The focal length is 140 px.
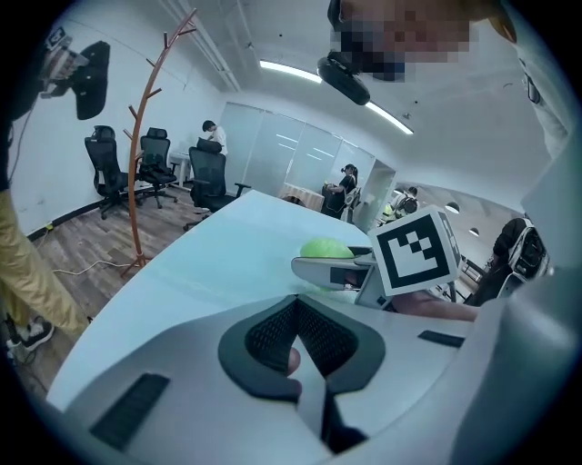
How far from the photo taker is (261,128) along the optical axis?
9.198 feet

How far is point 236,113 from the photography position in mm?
2564

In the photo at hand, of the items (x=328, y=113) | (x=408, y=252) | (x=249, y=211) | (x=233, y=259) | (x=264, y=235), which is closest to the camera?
(x=408, y=252)

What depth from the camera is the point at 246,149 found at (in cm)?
296.6

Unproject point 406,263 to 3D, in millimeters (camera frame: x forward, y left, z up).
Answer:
(94, -96, -28)

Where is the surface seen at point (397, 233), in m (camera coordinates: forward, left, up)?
(0.102, -0.092, -0.003)

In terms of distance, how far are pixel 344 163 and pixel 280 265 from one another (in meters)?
3.848

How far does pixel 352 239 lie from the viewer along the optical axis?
63.9 cm

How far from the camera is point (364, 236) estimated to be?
2.607 feet

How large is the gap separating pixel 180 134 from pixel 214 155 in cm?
151.1

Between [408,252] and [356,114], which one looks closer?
[408,252]

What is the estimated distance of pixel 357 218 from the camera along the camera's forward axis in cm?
487.0

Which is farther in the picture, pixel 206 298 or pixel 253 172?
pixel 253 172

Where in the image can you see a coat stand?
(135, 141)

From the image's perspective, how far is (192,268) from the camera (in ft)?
0.609

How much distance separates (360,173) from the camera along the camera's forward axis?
3.466 meters

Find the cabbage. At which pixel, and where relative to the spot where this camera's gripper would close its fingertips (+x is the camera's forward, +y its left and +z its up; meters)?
(327, 249), offset (0.095, -0.046, 0.024)

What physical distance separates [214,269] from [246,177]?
3500mm

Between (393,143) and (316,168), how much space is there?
2528 mm
